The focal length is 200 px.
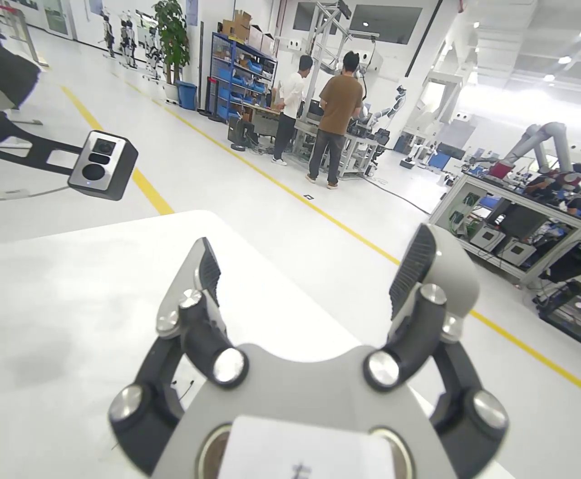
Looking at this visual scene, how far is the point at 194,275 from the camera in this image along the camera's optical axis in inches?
3.61

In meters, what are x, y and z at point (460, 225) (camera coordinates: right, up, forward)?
(2.075, -0.025, 2.751)

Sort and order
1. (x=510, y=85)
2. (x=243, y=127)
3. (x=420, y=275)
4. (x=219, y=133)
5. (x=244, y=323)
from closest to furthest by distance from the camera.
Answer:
1. (x=420, y=275)
2. (x=244, y=323)
3. (x=243, y=127)
4. (x=219, y=133)
5. (x=510, y=85)

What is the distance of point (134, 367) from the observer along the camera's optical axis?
11.80 inches

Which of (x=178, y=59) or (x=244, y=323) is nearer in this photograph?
(x=244, y=323)

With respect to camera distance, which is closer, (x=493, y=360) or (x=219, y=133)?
(x=493, y=360)

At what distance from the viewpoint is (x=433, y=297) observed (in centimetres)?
6.7

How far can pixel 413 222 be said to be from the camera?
3.248 m

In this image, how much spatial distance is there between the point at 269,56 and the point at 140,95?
9.240 ft

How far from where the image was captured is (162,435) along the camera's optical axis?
0.056 metres

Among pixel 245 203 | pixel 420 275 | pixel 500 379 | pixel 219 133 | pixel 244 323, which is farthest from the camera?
pixel 219 133

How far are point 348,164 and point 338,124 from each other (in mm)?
1161

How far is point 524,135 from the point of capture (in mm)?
2577

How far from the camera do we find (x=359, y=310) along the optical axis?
55.55 inches

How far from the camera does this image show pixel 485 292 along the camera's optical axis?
204.9 centimetres

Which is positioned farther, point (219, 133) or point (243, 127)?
point (219, 133)

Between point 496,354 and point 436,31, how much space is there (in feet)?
21.547

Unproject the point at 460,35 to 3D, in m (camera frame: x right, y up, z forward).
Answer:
(3.639, 4.481, 4.799)

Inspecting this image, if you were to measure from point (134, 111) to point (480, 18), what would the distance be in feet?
22.504

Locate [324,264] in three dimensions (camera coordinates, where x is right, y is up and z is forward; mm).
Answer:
(141, -343, 1705)

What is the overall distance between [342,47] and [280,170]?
118.31 inches

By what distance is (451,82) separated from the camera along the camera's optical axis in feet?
17.263

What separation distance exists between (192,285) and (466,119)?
722.7 cm
